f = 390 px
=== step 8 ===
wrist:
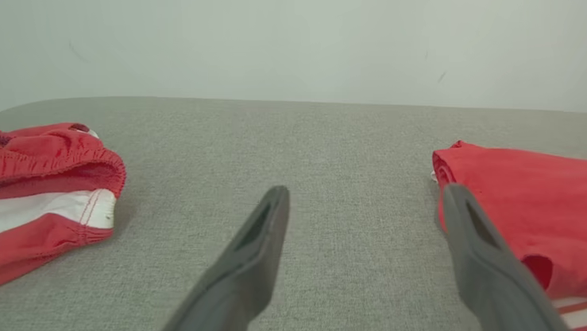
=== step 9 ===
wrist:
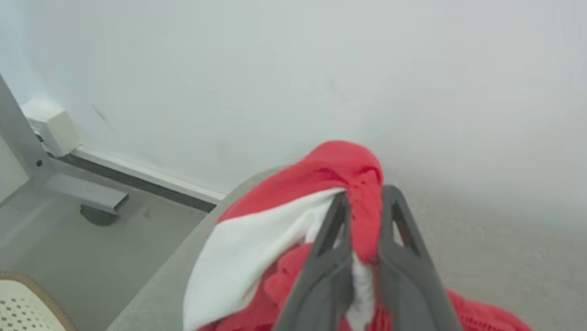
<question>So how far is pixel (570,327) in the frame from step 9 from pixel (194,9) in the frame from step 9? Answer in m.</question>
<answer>Measured point to point, pixel (570,327) in the frame from step 9 and pixel (194,9) in the frame from step 9 are 0.531 metres apart.</answer>
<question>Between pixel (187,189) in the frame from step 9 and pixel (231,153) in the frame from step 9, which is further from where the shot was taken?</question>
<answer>For pixel (231,153) in the frame from step 9 versus pixel (187,189) in the frame from step 9, the deeper object is pixel (187,189) in the frame from step 9.</answer>
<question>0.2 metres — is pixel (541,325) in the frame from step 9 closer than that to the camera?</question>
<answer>No</answer>
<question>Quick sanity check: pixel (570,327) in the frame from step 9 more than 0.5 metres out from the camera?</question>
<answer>No</answer>
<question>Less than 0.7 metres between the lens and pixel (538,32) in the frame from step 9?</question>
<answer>Yes</answer>
